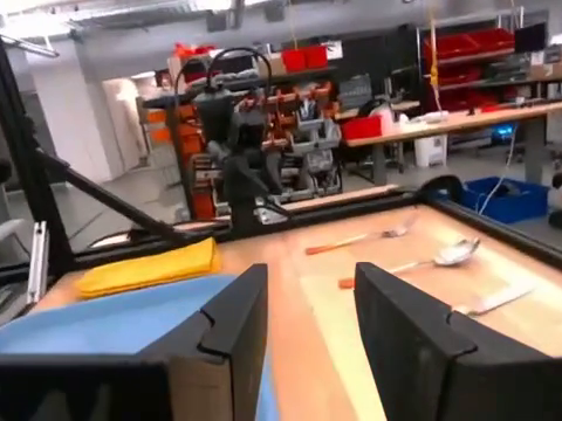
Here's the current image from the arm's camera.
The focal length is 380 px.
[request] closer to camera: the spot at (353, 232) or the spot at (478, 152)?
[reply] spot at (353, 232)
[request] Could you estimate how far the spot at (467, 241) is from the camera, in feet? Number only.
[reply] 1.7
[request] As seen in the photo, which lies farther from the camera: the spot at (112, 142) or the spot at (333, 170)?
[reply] spot at (112, 142)
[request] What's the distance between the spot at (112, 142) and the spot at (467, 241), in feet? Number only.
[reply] 17.6
